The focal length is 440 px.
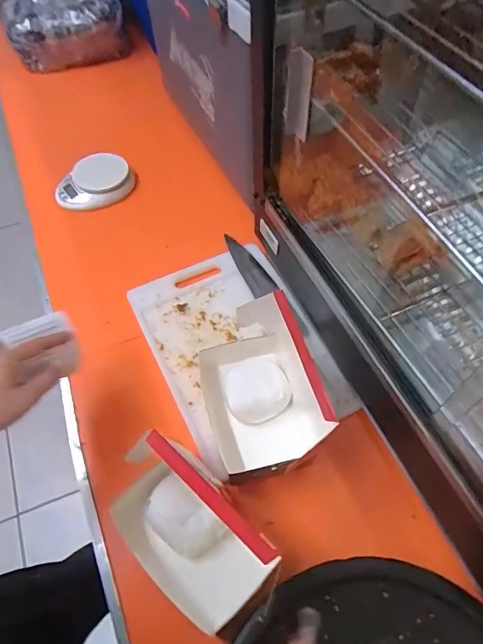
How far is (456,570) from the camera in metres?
0.518

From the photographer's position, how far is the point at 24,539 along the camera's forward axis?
4.121 ft

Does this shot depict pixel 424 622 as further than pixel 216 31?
No

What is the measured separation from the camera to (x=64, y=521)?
128.3 centimetres

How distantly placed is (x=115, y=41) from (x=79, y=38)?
0.264 feet

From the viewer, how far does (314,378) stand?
0.492 meters

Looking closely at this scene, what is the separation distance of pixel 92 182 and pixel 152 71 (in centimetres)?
47.9

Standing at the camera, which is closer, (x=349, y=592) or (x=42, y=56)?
(x=349, y=592)

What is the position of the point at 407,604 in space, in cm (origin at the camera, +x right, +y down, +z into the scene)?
(17.8, 30.2, 46.4)

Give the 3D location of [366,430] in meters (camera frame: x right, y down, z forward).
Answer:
(0.178, 0.154, 0.618)

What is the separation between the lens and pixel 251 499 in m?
0.565

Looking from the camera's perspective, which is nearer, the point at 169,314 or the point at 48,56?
the point at 169,314

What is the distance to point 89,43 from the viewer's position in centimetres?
103.0

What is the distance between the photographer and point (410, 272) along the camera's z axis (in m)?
0.591

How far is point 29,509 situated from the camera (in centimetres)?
126.8

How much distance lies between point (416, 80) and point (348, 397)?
49.4 cm

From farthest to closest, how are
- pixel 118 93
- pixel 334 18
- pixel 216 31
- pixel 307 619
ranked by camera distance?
pixel 118 93 → pixel 216 31 → pixel 334 18 → pixel 307 619

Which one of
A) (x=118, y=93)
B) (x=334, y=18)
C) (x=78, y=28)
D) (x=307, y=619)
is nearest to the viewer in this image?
(x=307, y=619)

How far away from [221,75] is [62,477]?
1.171 metres

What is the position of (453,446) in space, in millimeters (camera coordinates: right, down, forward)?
(226, 132, 463)

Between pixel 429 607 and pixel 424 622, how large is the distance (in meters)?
0.016

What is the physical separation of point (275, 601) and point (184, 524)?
130 millimetres

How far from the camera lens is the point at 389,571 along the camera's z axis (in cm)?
47.8
